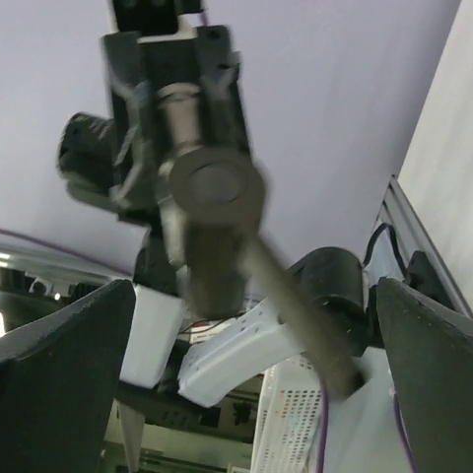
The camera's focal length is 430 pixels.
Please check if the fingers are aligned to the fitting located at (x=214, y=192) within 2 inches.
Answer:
Yes
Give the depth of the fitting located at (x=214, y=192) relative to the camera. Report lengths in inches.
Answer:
5.8 inches
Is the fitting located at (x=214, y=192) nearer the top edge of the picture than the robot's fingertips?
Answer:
Yes
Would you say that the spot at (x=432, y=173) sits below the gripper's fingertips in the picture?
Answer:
No
